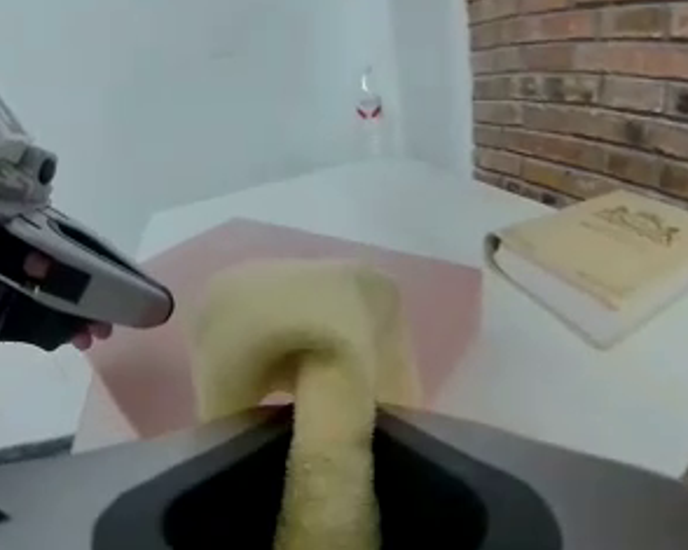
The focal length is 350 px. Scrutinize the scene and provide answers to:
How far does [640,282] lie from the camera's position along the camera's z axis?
0.232m

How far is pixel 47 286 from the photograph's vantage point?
0.151 meters

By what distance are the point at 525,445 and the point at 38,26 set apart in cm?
103.5

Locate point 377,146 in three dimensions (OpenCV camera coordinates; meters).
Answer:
(0.082, -0.301, 0.793)

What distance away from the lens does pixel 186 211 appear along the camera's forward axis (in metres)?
0.688

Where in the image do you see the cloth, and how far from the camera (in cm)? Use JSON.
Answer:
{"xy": [300, 338], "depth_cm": 9.7}

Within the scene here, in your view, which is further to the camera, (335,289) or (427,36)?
(427,36)

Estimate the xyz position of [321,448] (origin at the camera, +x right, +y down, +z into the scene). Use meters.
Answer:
(-0.005, 0.042, 0.083)

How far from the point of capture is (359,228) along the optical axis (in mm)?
502

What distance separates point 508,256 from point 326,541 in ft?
1.014

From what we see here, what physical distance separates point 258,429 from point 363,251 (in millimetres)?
242

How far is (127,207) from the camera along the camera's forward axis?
2.543ft

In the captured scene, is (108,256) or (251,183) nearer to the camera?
(108,256)

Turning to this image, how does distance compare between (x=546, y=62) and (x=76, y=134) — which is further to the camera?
(x=76, y=134)

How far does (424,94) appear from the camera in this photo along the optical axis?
769 millimetres

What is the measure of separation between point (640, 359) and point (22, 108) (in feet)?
3.692

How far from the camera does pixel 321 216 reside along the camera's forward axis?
56.2 centimetres

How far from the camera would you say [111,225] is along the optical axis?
778 millimetres
